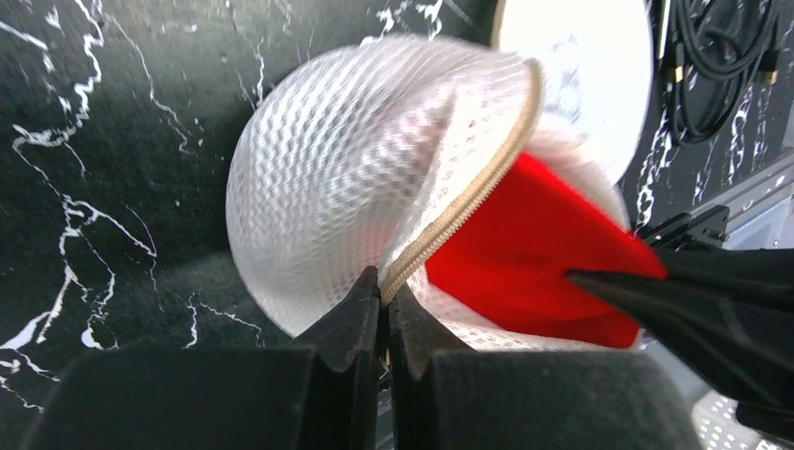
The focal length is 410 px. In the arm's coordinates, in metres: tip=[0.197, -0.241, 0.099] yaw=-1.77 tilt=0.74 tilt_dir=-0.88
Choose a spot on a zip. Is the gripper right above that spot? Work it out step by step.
Zip: pixel (464, 205)
Where the gripper would land: (308, 219)
Error right in the image ~ 0.001 m
Error up in the image ~ 0.037 m
Image right, in the arm's axes = (cos(yaw), sin(yaw)) = (cos(-1.77), sin(-1.77)) = (-0.198, -0.980)
Image up, in the arm's axes = (-sin(yaw), cos(yaw)) = (0.980, -0.198)
Move = error right * image right + error up * image up = 0.001 * (-0.198, -0.980) + 0.037 * (0.980, -0.198) = (0.036, -0.008) m
Target = tip + move = (0.197, -0.241) + (0.036, -0.008) = (0.233, -0.249) m
Length of the move = sqrt(0.036**2 + (-0.008)**2) = 0.037 m
Lined up (within 0.02 m)? 0.037 >= 0.02, so no
